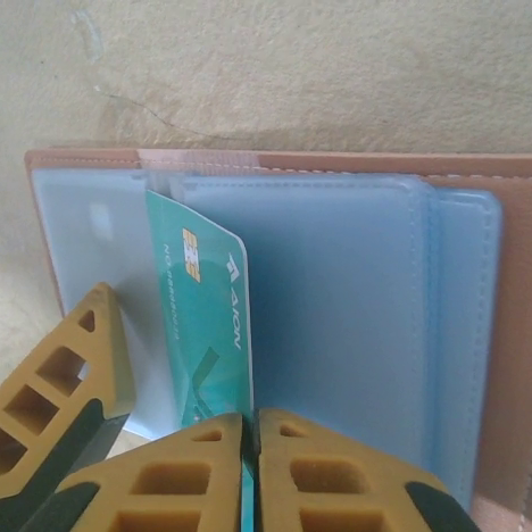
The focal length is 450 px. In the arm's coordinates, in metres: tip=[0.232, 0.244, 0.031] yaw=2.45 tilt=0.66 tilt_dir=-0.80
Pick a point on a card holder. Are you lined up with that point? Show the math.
Card holder: at (525, 284)
Going straight down, the gripper lands at: (301, 387)
Error right in the picture ≈ 0.040 m
Error up in the picture ≈ 0.037 m
Picture right, in the arm's axes = (cos(yaw), sin(yaw)) = (cos(2.45), sin(2.45)) = (-0.770, 0.638)
Picture up, in the arm's axes = (-sin(yaw), cos(yaw)) = (-0.638, -0.770)
Move = error right * picture right + error up * picture up = 0.040 * (-0.770, 0.638) + 0.037 * (-0.638, -0.770) = (-0.054, -0.003) m
Goal = tip + move = (0.232, 0.244) + (-0.054, -0.003) = (0.178, 0.241) m
Length of the move = sqrt((-0.054)^2 + (-0.003)^2) = 0.054 m
Lined up (within 0.02 m)? 0.054 >= 0.02, so no
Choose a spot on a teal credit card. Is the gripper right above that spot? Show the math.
Teal credit card: at (207, 330)
Going straight down, the gripper lands at: (301, 387)
Error right in the picture ≈ -0.019 m
Error up in the picture ≈ 0.014 m
Picture right, in the arm's axes = (cos(yaw), sin(yaw)) = (cos(2.45), sin(2.45)) = (-0.770, 0.638)
Picture up, in the arm's axes = (-sin(yaw), cos(yaw)) = (-0.638, -0.770)
Move = error right * picture right + error up * picture up = -0.019 * (-0.770, 0.638) + 0.014 * (-0.638, -0.770) = (0.006, -0.023) m
Goal = tip + move = (0.232, 0.244) + (0.006, -0.023) = (0.238, 0.221) m
Length of the move = sqrt(0.006^2 + (-0.023)^2) = 0.024 m
Lined up (within 0.02 m)? 0.024 >= 0.02, so no
